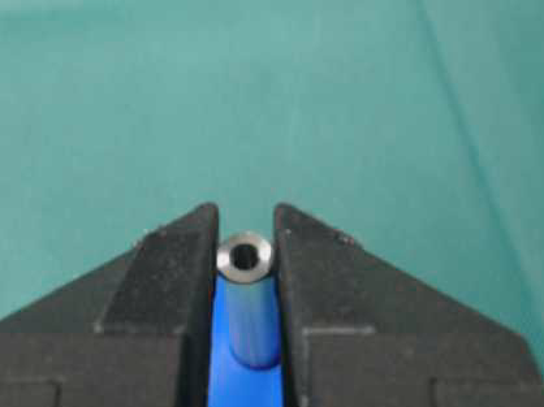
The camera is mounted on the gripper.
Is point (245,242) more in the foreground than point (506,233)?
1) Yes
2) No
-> 1
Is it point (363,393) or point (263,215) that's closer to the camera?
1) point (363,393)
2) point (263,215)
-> 1
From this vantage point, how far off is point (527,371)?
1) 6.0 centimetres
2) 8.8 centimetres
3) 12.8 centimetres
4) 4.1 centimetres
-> 2
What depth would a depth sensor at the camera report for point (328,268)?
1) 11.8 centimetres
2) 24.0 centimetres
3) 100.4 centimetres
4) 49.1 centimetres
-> 1
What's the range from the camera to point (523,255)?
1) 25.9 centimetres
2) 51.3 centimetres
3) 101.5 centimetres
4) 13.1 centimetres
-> 1
